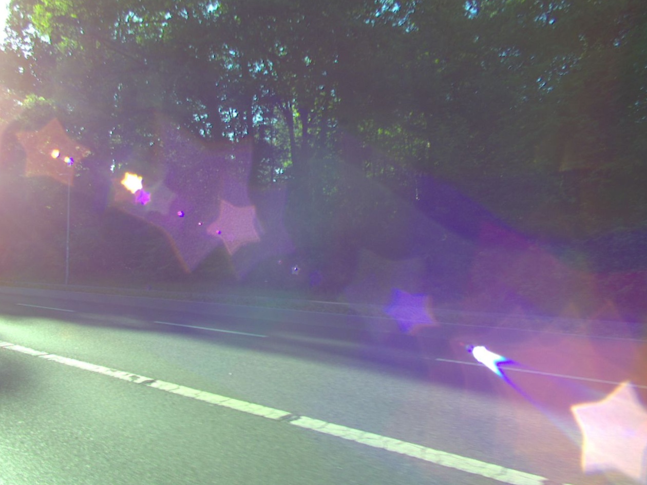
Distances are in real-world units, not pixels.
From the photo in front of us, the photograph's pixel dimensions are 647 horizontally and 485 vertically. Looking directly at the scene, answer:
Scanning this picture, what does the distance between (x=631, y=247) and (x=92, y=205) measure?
2688 cm

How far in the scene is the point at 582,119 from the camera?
16.0 meters

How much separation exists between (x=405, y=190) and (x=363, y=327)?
898 centimetres

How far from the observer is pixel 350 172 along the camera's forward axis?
18.1m

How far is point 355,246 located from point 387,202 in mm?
1865

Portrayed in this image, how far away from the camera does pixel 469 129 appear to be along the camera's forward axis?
1667 centimetres

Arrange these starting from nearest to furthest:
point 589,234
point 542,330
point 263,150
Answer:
point 542,330 < point 589,234 < point 263,150

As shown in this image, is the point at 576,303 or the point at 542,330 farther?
the point at 576,303

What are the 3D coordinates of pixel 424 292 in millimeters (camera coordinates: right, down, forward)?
(3135, 1546, 16864)

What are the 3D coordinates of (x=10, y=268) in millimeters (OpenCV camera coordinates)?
(-21117, 1694, 32152)

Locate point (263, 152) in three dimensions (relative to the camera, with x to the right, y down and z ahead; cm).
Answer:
(-270, -389, 2274)

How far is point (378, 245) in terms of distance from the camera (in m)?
17.5

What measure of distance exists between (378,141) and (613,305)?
9615 millimetres

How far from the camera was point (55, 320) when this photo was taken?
35.0ft

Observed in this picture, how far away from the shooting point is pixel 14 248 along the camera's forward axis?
3251cm

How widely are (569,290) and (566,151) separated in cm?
523

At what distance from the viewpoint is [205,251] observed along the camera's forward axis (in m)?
21.4

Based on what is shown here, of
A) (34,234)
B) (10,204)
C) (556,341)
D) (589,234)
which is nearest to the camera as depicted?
(556,341)

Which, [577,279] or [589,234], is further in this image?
[589,234]

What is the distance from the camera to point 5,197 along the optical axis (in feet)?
110

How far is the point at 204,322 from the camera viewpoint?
10.2 meters

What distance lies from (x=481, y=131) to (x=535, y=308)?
16.6 metres

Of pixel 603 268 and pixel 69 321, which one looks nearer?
pixel 69 321
